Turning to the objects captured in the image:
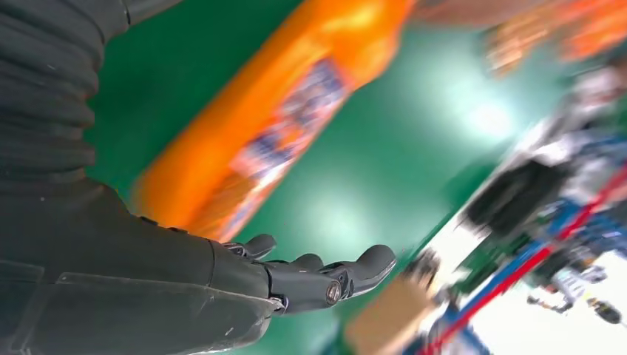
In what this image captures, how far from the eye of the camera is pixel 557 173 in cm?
85.6

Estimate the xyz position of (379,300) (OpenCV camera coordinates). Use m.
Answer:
(0.180, 0.317, 0.846)

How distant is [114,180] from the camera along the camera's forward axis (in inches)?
10.22

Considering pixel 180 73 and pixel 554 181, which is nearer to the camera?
pixel 180 73

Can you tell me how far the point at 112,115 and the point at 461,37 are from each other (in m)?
0.390

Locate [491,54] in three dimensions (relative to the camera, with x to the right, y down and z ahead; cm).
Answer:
(25.0, -17.7, 44.0)

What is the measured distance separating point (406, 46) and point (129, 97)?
0.280m

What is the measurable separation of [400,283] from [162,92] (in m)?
0.771

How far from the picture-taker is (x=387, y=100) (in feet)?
1.274

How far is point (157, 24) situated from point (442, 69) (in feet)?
1.115

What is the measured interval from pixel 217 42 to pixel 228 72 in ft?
0.083

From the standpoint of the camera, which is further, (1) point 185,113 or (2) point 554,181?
(2) point 554,181

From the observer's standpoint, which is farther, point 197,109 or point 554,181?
point 554,181

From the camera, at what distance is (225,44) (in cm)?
24.3

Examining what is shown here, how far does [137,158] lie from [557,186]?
1011 millimetres

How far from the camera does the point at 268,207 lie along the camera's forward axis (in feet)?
1.255

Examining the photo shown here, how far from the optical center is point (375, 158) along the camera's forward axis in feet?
1.479

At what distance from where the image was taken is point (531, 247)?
222.1cm

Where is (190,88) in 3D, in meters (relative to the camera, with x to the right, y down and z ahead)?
(-0.095, -0.073, 0.249)

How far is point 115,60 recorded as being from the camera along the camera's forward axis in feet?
0.688

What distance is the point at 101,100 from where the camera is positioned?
8.67 inches
